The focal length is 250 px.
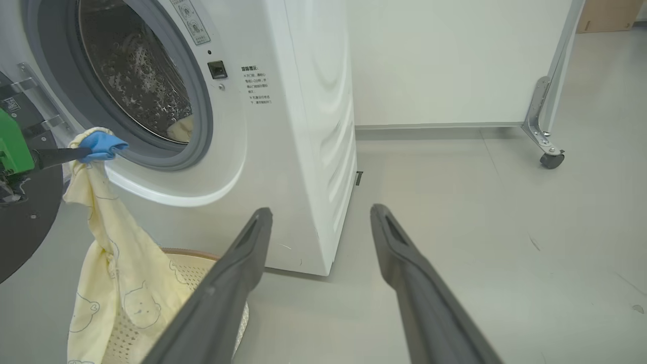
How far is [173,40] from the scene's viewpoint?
0.313m

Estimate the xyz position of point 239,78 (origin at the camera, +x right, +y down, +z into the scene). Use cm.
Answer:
(-10.4, -12.6, 30.6)

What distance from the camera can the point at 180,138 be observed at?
0.599m

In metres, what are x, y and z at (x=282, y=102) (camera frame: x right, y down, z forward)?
(-0.051, -0.098, 0.314)

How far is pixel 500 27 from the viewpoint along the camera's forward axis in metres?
0.716

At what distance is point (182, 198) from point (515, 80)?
3.378ft

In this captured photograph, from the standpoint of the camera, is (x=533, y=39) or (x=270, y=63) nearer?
(x=270, y=63)

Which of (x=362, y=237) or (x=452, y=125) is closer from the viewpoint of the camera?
(x=362, y=237)

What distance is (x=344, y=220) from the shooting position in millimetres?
683

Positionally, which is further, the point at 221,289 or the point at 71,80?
the point at 71,80

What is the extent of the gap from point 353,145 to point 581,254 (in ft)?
1.980

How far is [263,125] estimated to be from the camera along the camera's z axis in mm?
342

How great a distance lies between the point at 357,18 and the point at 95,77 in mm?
684

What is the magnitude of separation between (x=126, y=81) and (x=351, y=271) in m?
0.677

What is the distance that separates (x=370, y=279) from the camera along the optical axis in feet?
1.874

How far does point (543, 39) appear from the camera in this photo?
71.8 centimetres

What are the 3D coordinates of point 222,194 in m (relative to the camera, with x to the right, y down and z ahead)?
(-0.186, 0.026, 0.464)

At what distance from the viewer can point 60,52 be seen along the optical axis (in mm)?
404

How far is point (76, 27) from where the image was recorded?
0.417 m

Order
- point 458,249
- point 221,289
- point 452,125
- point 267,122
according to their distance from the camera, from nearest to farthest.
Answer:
point 221,289 < point 267,122 < point 458,249 < point 452,125

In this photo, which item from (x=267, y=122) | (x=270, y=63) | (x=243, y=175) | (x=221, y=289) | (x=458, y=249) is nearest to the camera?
(x=221, y=289)

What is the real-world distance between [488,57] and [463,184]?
0.408m

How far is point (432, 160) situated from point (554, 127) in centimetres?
51.9
